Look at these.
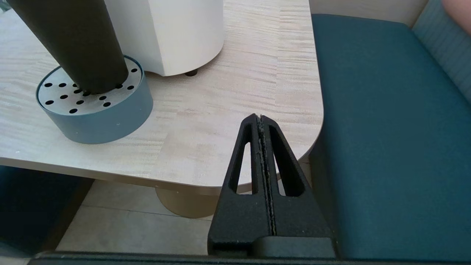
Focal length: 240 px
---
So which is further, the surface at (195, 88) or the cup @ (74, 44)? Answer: The surface at (195, 88).
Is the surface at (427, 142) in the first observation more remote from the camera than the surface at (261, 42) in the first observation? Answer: Yes.
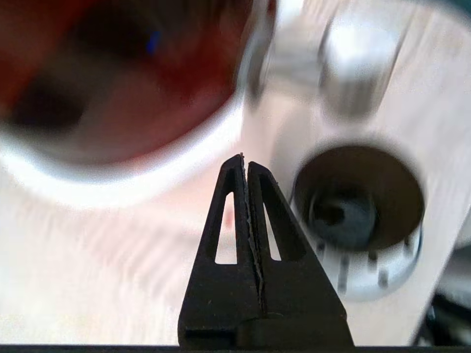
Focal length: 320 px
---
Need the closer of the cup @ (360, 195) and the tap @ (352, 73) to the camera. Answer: The tap.
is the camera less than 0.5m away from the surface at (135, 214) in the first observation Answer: No.
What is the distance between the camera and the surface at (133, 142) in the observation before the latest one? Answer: 0.278m.
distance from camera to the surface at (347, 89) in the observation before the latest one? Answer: 0.652m.
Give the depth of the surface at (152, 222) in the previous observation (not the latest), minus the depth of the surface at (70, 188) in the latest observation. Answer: 0.776m.
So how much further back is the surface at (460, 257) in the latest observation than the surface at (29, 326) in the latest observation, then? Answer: 0.367m.
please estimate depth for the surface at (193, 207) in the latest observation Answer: 0.396m.
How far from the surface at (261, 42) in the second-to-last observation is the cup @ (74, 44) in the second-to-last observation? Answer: 0.280m.
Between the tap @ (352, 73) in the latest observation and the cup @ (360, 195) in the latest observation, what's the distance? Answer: 0.117m.
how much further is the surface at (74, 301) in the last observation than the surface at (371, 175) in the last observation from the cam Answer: 0.194m.
